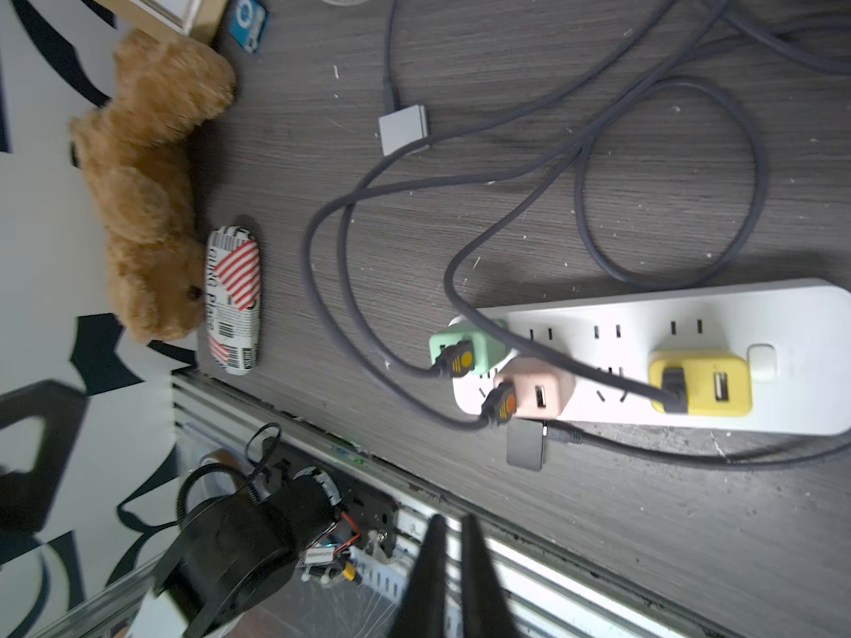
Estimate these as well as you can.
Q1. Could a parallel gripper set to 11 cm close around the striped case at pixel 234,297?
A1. Yep

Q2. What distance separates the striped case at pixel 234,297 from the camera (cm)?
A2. Close to 39.9 cm.

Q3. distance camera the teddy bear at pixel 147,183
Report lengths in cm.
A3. Roughly 34.5 cm from the viewpoint.

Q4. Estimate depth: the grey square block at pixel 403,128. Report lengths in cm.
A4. Estimated at 28.1 cm.

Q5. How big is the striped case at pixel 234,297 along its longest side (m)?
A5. around 0.162 m

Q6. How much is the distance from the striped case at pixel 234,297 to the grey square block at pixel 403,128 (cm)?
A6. I'd say 26.3 cm.

